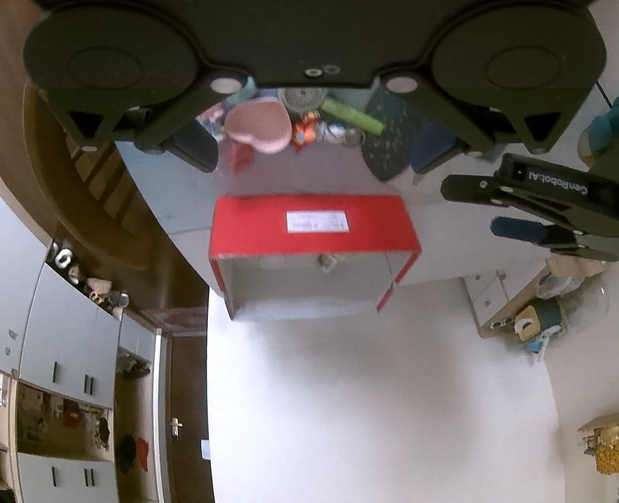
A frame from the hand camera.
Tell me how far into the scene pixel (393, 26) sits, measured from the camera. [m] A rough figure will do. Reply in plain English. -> The z-distance from the camera to pixel (393, 26) is 0.04 meters.
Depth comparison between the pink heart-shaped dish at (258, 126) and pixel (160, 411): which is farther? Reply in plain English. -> Out of the pink heart-shaped dish at (258, 126) and pixel (160, 411), the one further from the camera is pixel (160, 411).
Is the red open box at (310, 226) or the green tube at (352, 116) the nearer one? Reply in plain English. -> Depth-wise, of the red open box at (310, 226) and the green tube at (352, 116), the nearer is the green tube.
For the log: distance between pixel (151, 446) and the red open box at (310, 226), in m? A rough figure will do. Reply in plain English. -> Measured in 3D, the distance from pixel (151, 446) to the red open box at (310, 226) is 2.81 meters.
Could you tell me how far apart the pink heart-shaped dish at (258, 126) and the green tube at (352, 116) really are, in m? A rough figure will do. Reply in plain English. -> The distance separating the pink heart-shaped dish at (258, 126) and the green tube at (352, 116) is roughly 0.10 meters.
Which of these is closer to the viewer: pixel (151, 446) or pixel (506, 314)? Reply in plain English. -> Of pixel (151, 446) and pixel (506, 314), the shallower in depth is pixel (506, 314).
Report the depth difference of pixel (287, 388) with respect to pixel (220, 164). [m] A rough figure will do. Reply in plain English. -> Along the optical axis, pixel (287, 388) is offset behind pixel (220, 164) by 0.78 meters.
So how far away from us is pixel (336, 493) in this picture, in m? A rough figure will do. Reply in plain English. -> By my estimate, pixel (336, 493) is 0.87 meters from the camera.
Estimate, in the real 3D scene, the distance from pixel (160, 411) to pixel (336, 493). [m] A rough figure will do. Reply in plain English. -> The segment joining pixel (160, 411) and pixel (336, 493) has a length of 2.09 meters.
